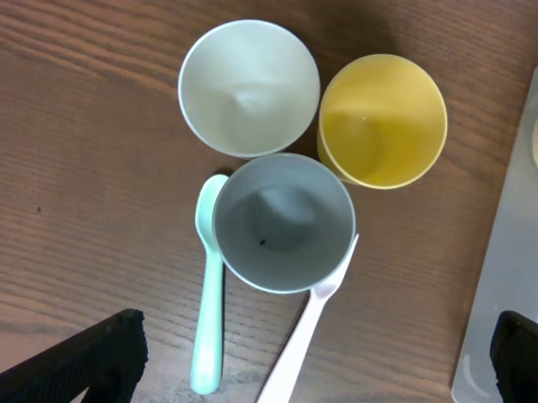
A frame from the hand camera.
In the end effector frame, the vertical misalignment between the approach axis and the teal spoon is 0.16 m down.
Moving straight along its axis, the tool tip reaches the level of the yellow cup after 0.20 m.
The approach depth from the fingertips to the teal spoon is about 0.11 m.
